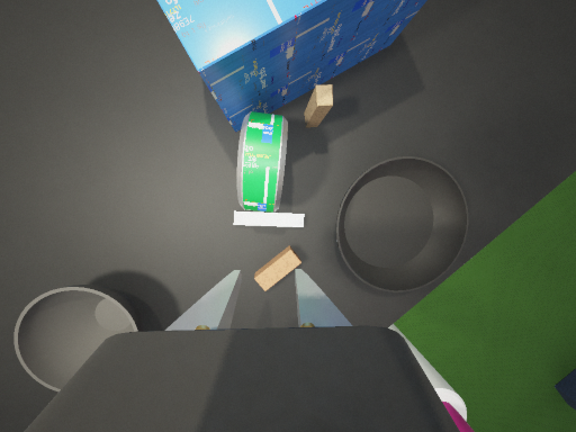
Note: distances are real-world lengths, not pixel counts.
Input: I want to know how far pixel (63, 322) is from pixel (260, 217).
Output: 22.7 centimeters
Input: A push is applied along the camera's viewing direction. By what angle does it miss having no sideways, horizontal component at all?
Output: 8 deg
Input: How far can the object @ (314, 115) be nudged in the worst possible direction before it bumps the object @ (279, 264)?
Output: 13.2 centimeters
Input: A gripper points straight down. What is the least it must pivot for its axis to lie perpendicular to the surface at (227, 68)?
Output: 90 deg
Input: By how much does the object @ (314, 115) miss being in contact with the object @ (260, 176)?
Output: 2.5 centimeters
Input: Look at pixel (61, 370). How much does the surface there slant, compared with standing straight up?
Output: 23 deg
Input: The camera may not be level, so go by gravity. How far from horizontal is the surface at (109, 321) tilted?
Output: 0 deg
